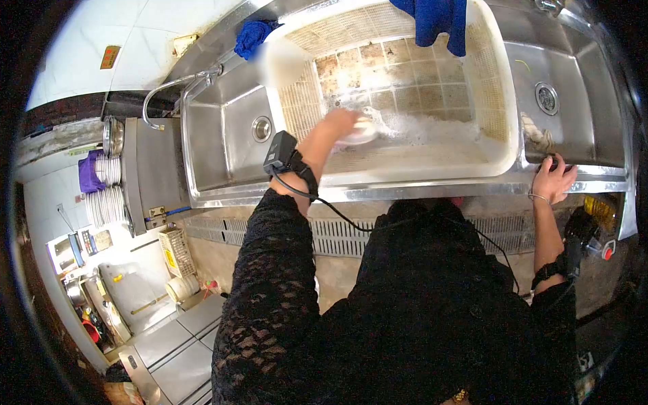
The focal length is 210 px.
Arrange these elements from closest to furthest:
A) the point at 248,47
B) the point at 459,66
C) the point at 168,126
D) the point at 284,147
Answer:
1. the point at 284,147
2. the point at 459,66
3. the point at 248,47
4. the point at 168,126

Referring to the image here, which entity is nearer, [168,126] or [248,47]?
[248,47]

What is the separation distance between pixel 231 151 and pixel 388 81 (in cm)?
79.5

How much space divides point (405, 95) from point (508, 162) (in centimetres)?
32.8

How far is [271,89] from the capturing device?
1.536ft

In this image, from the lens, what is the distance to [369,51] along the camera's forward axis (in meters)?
0.480

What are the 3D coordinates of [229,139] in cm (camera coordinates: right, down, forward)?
(-47.8, -31.6, 94.6)

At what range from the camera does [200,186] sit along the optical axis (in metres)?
0.821

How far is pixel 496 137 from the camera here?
1.107 feet

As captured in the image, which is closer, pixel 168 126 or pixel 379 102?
pixel 379 102

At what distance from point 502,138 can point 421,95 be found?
254 mm

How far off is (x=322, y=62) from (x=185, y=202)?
84.9cm

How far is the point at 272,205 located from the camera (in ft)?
0.868

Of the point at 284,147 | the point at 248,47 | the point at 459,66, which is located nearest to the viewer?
the point at 284,147

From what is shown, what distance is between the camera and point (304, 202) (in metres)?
0.310

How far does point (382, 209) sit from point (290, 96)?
972mm

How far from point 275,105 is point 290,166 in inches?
11.01

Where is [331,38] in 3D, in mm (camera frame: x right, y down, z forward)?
(13, -442, 440)

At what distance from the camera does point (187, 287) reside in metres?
2.836

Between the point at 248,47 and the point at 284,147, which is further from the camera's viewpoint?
the point at 248,47

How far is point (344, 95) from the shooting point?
565 millimetres

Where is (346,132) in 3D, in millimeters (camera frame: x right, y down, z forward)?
(49, -157, 450)

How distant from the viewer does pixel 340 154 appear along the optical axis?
1.948 feet
